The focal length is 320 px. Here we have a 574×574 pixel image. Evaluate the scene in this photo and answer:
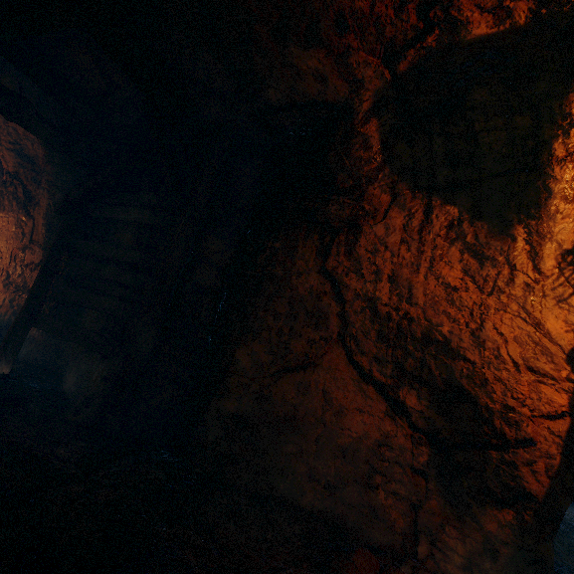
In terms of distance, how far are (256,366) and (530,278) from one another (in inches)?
117

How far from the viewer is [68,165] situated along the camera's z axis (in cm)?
605

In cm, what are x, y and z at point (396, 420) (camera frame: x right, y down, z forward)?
(116, 141, 344)

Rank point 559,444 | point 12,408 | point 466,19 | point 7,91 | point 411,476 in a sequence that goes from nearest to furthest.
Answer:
1. point 466,19
2. point 559,444
3. point 411,476
4. point 12,408
5. point 7,91

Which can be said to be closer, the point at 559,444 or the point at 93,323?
the point at 559,444

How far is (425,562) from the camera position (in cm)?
322

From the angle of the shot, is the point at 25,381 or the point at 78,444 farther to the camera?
the point at 25,381

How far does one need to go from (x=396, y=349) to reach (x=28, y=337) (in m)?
6.58

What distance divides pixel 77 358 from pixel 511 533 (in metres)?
6.01

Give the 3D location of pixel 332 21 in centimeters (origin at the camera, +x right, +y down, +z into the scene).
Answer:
(43, -246, 290)

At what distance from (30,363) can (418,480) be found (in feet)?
21.3

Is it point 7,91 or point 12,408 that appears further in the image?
point 7,91

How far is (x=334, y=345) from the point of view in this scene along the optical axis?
3.77 metres

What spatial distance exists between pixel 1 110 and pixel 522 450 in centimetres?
753

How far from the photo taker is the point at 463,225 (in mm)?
3504

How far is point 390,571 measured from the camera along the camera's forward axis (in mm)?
2436

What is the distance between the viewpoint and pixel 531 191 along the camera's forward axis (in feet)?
10.1

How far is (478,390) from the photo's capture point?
3045mm

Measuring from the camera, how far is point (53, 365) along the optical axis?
5.69m

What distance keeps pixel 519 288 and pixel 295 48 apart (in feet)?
10.7

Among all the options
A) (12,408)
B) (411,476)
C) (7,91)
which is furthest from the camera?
(7,91)

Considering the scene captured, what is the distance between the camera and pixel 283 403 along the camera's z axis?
11.8 feet

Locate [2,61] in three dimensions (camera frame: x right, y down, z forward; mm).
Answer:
(-4381, -3484, 4722)
